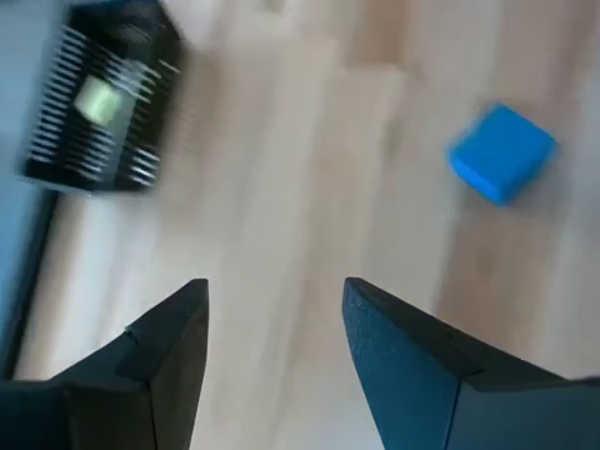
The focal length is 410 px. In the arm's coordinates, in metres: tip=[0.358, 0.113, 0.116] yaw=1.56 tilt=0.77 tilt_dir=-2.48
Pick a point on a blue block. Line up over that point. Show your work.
Blue block: pixel (500, 154)
Spot straight below the gripper: (388, 311)
Gap right in the image: about 0.059 m
Gap up in the image: about 0.066 m
Image right, in the arm's axes = (cos(yaw), sin(yaw)) = (cos(1.56), sin(1.56)) = (0.011, 1.000)
Image up, in the arm's axes = (-sin(yaw), cos(yaw)) = (-1.000, 0.011)
Move = gap right * image right + gap up * image up = 0.059 * (0.011, 1.000) + 0.066 * (-1.000, 0.011) = (-0.065, 0.060) m
New position = tip + move = (0.358, 0.113) + (-0.065, 0.060) = (0.293, 0.173) m
Distance to move = sqrt((-0.065)^2 + 0.060^2) = 0.088 m
Lined up before the move (within 0.02 m)? 0.088 >= 0.02, so no
